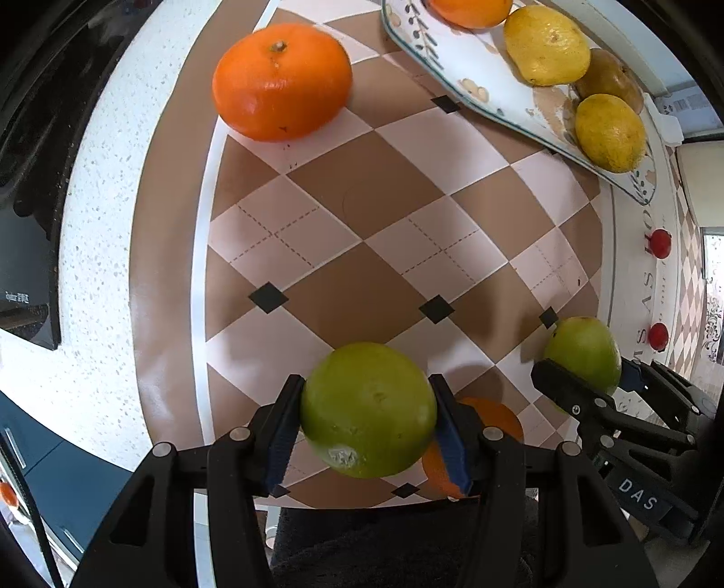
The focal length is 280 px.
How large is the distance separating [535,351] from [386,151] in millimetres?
139

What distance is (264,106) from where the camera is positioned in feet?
0.249

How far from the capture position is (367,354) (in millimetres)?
94

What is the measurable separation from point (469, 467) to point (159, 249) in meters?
0.153

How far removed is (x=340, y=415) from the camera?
8.1 centimetres

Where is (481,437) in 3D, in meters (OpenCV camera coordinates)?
(0.035, 0.039, 0.071)

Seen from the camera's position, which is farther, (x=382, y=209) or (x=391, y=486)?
(x=391, y=486)

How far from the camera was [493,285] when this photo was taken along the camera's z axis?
13.2cm

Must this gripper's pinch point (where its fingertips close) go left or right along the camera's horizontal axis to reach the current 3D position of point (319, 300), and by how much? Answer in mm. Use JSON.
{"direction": "left", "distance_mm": 19}

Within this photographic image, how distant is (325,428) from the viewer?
82 millimetres

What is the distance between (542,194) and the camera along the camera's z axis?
13.1 centimetres

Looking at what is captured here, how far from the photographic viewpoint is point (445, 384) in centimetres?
10.2

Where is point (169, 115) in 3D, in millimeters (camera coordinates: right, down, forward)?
(-106, -105, 95)

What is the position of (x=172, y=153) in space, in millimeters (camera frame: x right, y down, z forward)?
(-97, -78, 100)

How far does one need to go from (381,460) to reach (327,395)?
0.028 meters

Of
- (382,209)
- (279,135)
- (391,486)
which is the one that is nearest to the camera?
(279,135)

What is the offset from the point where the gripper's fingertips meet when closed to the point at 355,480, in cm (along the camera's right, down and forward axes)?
(-0.5, 6.7, 0.9)

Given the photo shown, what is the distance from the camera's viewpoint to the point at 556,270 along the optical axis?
138 millimetres

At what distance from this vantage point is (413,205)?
4.78 inches

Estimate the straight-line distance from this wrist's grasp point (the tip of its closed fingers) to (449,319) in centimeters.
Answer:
5.1

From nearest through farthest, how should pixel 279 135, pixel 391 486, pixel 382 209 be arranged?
pixel 279 135, pixel 382 209, pixel 391 486

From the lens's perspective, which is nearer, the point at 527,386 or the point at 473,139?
the point at 473,139

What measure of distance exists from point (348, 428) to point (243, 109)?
115 millimetres

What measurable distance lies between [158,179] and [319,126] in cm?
8.6

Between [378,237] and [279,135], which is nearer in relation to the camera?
[279,135]

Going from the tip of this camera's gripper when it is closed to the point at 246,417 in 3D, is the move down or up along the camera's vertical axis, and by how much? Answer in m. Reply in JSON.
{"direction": "down", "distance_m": 0.020}
